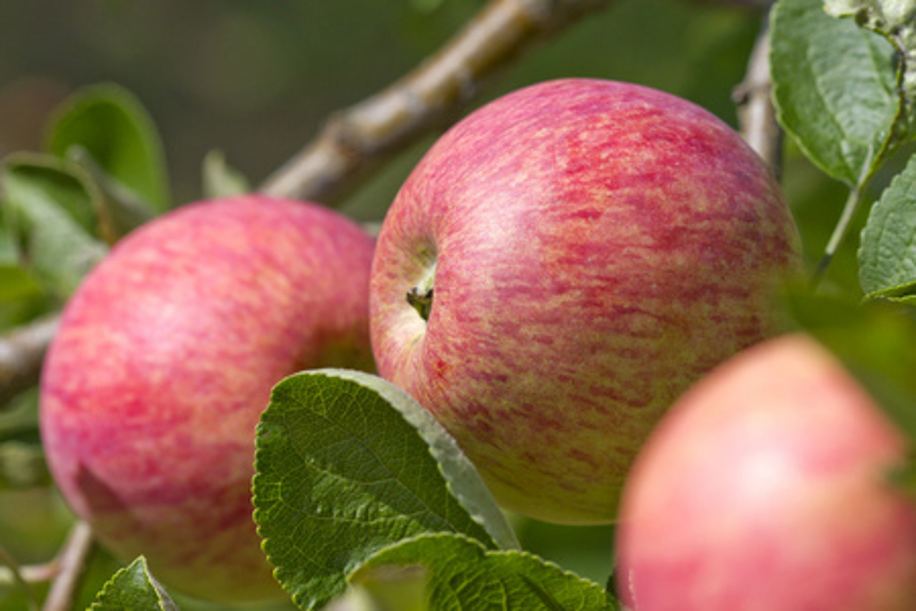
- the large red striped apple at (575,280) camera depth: 26 cm.
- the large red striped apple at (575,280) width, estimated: 6 cm.
